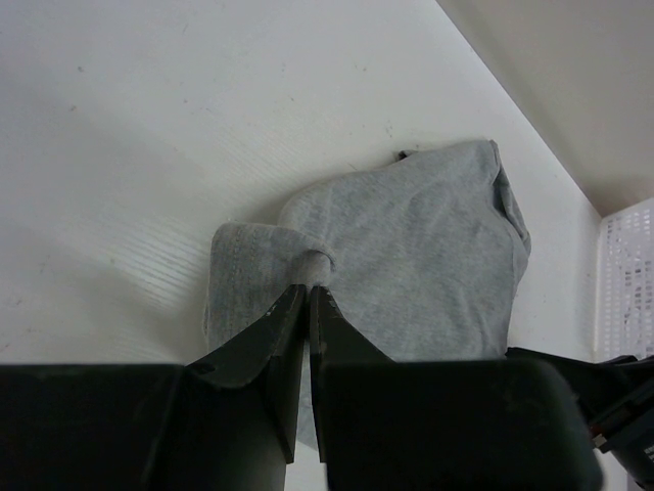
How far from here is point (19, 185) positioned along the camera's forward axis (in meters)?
0.198

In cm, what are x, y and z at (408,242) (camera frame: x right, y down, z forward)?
(7.9, -0.7, 35.5)

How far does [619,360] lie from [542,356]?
0.235 feet

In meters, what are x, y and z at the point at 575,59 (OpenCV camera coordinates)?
(0.335, -0.249, 0.514)

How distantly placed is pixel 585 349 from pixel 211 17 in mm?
655

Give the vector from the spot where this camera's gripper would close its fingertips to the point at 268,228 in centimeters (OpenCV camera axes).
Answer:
(-1.5, -2.5, 0.5)

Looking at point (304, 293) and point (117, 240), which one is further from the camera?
point (117, 240)

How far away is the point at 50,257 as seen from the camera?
20.2cm

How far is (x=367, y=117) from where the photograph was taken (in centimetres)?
36.2

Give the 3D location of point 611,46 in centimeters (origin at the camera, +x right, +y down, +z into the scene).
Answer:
(36.0, -25.2, 48.6)

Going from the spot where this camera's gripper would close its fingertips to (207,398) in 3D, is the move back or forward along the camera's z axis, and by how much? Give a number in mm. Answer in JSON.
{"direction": "back", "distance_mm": 106}

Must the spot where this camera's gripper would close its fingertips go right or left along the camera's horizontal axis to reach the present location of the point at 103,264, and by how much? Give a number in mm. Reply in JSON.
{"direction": "left", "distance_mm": 113}

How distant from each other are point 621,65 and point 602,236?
0.297 metres

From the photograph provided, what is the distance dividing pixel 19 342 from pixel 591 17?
62.7 centimetres

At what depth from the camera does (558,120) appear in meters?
0.598

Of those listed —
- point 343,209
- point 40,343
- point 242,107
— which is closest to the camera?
point 40,343

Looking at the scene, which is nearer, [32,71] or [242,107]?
[32,71]

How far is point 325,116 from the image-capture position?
0.330 m

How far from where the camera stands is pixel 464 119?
1.522 ft

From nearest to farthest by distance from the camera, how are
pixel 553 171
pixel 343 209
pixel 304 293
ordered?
1. pixel 304 293
2. pixel 343 209
3. pixel 553 171

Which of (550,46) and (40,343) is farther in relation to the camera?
(550,46)

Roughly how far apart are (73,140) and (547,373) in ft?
0.815

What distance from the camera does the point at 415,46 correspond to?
42.3cm

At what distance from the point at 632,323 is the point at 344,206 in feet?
1.786

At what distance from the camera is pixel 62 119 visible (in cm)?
21.3

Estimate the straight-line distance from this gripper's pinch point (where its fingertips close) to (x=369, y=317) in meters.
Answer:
0.175

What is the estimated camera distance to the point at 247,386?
2.15 inches
